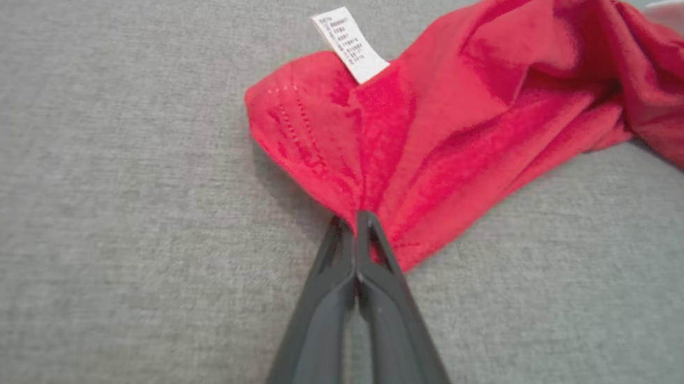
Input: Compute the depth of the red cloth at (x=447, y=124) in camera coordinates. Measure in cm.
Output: 12.5 centimetres
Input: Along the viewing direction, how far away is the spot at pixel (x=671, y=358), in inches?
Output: 4.4 inches
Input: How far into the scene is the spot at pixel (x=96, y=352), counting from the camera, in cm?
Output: 8.9 centimetres
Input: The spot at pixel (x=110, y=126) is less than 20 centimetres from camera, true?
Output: Yes
